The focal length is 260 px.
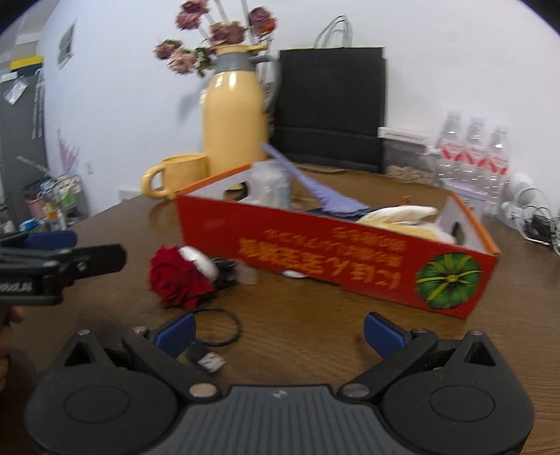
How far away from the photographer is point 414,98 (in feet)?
1.569

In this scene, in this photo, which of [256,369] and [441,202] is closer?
[256,369]

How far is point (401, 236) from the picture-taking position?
0.187 metres

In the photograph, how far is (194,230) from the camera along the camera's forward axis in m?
0.279

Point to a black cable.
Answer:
[217, 326]

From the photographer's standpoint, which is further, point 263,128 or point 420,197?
point 263,128

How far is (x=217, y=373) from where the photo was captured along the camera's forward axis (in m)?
0.156

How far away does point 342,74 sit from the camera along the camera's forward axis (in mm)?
443

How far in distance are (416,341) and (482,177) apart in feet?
1.908

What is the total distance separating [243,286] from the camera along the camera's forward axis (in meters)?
0.240

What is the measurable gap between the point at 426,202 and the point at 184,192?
35.1cm

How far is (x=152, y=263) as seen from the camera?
0.197m

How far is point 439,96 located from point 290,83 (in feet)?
1.166

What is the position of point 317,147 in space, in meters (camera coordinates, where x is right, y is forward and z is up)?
(0.082, 0.540, 0.231)

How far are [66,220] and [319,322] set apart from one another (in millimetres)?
1904

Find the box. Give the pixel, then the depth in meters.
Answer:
[333, 256], 0.222 meters

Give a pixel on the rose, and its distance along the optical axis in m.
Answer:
(177, 280), 0.192 m

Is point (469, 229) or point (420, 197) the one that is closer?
point (469, 229)

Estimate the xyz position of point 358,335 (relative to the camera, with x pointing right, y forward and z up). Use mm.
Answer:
(60, 188, -65)

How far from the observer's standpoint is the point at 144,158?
0.970 metres
